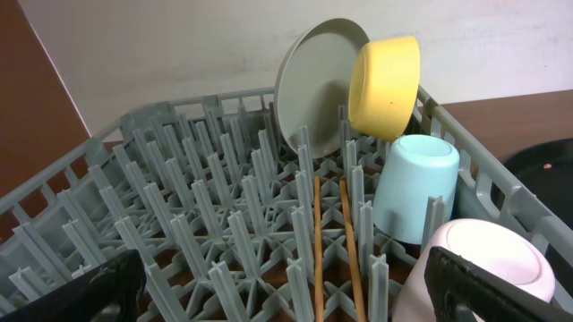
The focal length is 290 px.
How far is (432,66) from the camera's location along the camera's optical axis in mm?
551

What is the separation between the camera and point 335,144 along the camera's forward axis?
0.44 metres

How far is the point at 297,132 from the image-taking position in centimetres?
39.4

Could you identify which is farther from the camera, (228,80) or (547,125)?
(228,80)

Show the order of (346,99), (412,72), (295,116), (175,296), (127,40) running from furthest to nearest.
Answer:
1. (127,40)
2. (346,99)
3. (295,116)
4. (412,72)
5. (175,296)

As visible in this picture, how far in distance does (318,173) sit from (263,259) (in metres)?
0.15

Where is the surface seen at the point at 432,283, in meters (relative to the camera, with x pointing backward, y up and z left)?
(-0.091, -0.039, -0.046)

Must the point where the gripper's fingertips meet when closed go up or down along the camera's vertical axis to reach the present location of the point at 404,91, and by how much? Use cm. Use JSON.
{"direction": "up", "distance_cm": 10.2}

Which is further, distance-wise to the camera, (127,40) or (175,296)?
(127,40)

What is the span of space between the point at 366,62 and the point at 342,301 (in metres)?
0.23

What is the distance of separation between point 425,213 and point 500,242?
0.293 ft

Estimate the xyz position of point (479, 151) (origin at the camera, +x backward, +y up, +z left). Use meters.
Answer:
(-0.252, 0.009, -0.168)

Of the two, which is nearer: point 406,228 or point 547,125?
point 406,228

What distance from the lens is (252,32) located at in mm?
547

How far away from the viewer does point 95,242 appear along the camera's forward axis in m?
0.35

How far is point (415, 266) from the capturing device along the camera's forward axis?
7.71 inches

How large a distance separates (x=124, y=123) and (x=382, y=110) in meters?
0.43

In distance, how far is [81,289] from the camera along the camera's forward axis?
0.222ft

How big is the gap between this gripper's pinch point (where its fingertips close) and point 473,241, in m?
0.13

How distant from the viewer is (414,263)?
0.27m

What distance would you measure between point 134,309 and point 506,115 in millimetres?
611

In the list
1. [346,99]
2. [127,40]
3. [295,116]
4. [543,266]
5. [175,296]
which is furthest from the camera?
[127,40]

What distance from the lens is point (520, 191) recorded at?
20.4cm

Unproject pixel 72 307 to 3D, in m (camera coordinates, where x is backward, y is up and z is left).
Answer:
(-0.065, -0.033, 0.048)

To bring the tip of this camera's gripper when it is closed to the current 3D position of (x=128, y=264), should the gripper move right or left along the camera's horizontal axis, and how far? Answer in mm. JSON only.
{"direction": "left", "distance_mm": 47}

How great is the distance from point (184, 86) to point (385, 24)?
412mm

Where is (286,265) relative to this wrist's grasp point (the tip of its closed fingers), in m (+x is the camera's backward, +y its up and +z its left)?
(-0.196, -0.070, -0.001)
